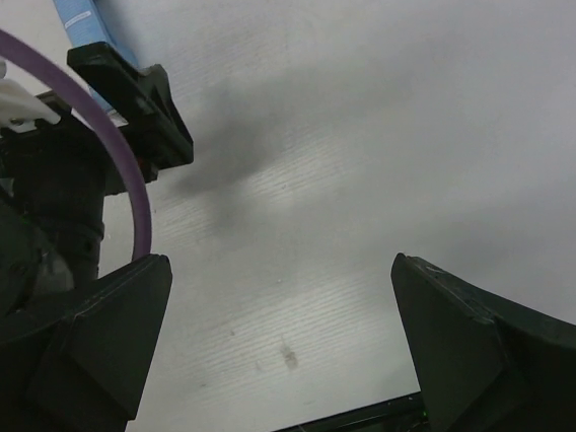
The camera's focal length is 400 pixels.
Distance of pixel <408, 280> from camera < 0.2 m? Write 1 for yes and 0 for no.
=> 1
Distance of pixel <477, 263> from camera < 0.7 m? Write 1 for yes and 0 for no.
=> 1
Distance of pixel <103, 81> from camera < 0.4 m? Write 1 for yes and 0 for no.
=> 1
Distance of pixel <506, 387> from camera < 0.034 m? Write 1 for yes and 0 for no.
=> 0
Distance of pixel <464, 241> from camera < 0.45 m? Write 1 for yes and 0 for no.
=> 1
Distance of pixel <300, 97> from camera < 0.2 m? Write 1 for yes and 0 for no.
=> 0
